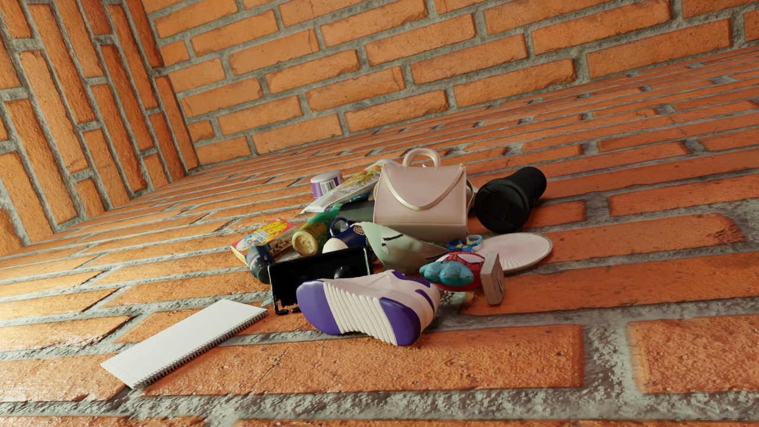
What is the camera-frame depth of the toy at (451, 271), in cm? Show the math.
Opposite edges: (419, 269), (480, 276)
True span parallel to the image plane ~ 9.2 cm
Apparent span = sqrt((480 - 419)**2 + (276 - 269)**2) = 61 px
Focal length ~ 540 px
Distance from the camera = focal length * true span / apparent span = 540 * 9.2 / 61 = 81.4 cm
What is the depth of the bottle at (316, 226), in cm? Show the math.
Opposite edges: (294, 249), (342, 204)
True span parallel to the image plane ~ 15.7 cm
Apparent span = sqrt((342 - 294)**2 + (249 - 204)**2) = 66 px
Distance from the camera = focal length * true span / apparent span = 540 * 15.7 / 66 = 128.5 cm
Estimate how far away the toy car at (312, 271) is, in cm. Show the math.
Opposite edges: (271, 290), (372, 268)
True span parallel to the image plane ~ 18.2 cm
Apparent span = sqrt((372 - 271)**2 + (290 - 268)**2) = 103 px
Distance from the camera = focal length * true span / apparent span = 540 * 18.2 / 103 = 95.4 cm
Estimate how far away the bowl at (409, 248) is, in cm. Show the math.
Opposite edges: (359, 224), (444, 254)
True span parallel to the image plane ~ 15.9 cm
Apparent span = sqrt((444 - 359)**2 + (254 - 224)**2) = 90 px
Distance from the camera = focal length * true span / apparent span = 540 * 15.9 / 90 = 95.4 cm
